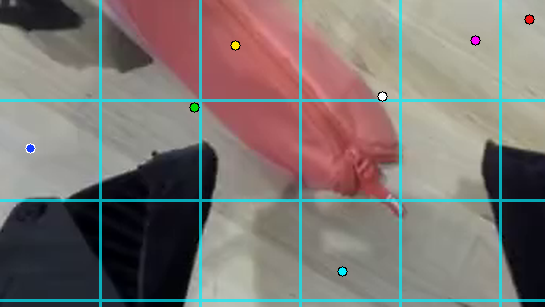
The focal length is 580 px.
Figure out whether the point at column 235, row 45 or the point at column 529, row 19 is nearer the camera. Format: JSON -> {"answer": "point at column 235, row 45"}
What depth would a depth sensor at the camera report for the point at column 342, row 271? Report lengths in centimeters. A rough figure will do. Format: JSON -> {"answer_cm": 40}
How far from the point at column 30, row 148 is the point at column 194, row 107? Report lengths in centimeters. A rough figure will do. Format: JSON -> {"answer_cm": 11}
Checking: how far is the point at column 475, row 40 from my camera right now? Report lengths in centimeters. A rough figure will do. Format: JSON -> {"answer_cm": 40}
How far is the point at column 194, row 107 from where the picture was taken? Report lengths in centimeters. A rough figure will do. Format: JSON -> {"answer_cm": 41}
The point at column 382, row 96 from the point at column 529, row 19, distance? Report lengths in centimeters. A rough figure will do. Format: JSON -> {"answer_cm": 12}
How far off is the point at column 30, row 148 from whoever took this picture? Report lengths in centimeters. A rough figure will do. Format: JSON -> {"answer_cm": 41}
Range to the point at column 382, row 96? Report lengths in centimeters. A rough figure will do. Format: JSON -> {"answer_cm": 40}
